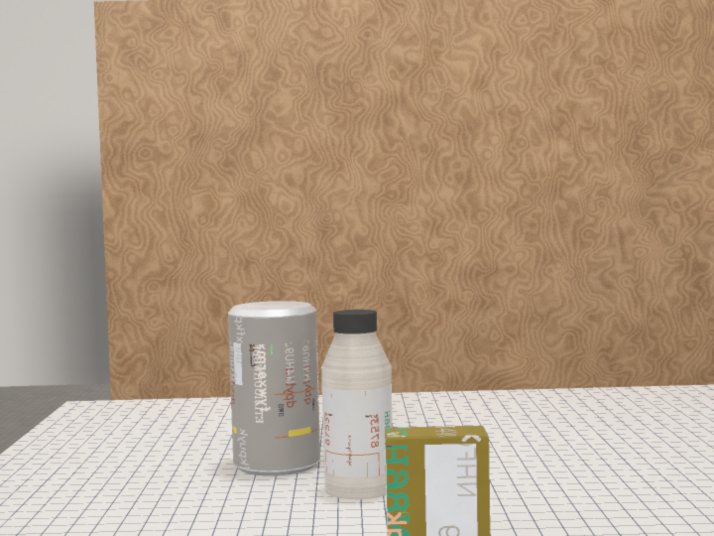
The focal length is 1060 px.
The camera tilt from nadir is 85°.
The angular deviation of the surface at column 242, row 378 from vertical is 0°.
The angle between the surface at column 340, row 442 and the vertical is 0°.
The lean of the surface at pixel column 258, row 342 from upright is 0°.
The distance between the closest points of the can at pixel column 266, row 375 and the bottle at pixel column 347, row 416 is 3.5 centimetres.
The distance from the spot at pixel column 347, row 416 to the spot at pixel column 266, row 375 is 8.4 centimetres.
